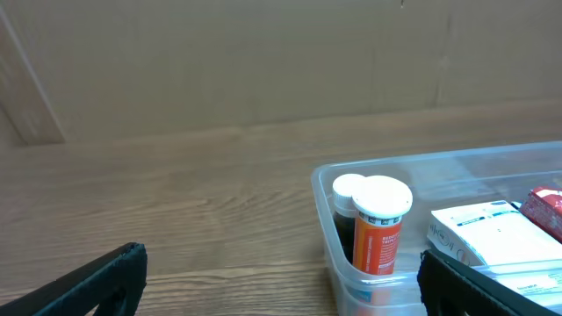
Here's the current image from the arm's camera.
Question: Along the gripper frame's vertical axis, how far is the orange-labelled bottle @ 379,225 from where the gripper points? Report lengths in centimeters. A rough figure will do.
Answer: down 3 centimeters

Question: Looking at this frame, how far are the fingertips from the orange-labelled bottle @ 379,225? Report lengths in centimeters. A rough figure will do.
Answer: about 8 centimeters

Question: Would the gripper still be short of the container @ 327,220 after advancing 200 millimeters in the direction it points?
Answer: no

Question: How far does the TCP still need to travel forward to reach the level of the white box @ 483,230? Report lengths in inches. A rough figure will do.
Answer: about 5 inches

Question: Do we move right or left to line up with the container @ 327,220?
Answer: right

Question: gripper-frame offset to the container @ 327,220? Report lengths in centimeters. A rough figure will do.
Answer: right 3 centimeters, down 6 centimeters, forward 10 centimeters

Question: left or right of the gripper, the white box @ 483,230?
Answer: right

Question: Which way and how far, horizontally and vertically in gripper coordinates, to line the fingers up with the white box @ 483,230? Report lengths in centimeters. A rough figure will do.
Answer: right 18 centimeters, down 10 centimeters

